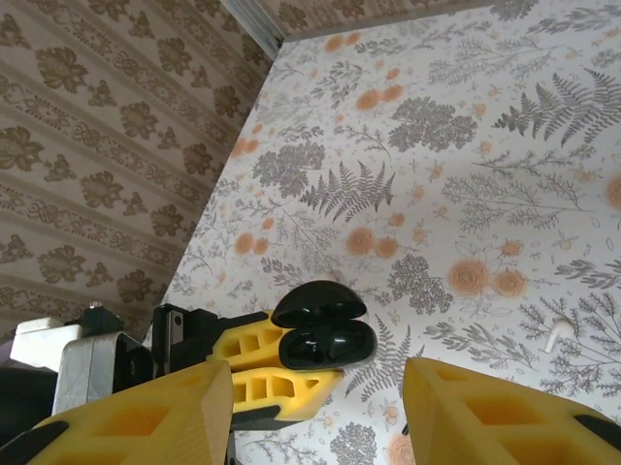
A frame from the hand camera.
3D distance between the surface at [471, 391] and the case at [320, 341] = 12 centimeters.
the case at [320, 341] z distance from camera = 18 centimeters.
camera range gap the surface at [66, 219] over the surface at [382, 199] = 11 centimeters.
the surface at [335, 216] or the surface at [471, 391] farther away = The surface at [335, 216].
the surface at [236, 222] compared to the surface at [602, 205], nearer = The surface at [602, 205].
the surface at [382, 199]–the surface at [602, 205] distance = 24 centimeters.
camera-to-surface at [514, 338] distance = 37 centimeters.
